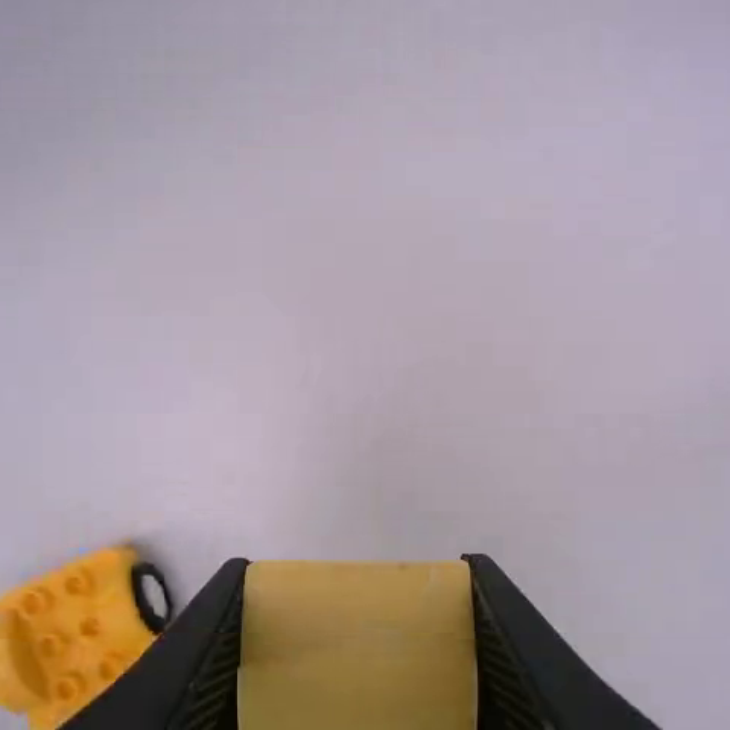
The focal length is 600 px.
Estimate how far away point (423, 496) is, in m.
0.24
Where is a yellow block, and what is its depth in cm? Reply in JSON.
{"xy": [350, 645], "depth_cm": 8.3}
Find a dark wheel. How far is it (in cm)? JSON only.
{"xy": [154, 604], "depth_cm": 23.0}
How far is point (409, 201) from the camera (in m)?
0.26
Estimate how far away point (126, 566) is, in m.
0.21
